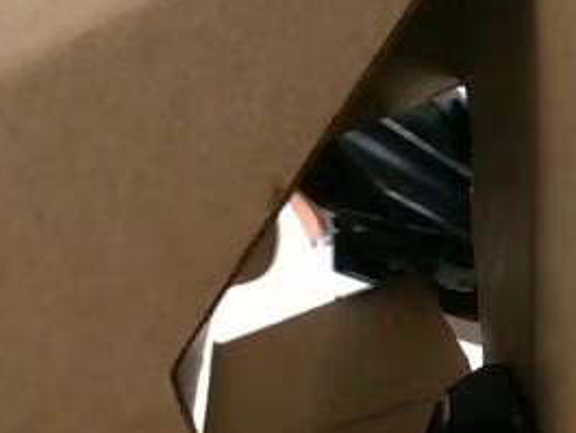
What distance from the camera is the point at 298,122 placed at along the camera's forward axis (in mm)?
58

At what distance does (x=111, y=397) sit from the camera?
0.061 metres

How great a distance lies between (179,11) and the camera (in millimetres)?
61

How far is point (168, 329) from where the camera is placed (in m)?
0.060

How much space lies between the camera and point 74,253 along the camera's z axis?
0.061 metres

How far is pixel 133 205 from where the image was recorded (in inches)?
2.38

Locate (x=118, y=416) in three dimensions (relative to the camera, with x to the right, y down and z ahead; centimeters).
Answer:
(-1.2, 1.4, 6.1)

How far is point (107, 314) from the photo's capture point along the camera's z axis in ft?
0.199

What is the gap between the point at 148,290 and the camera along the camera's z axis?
0.197 ft

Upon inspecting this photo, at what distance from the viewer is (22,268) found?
62 mm
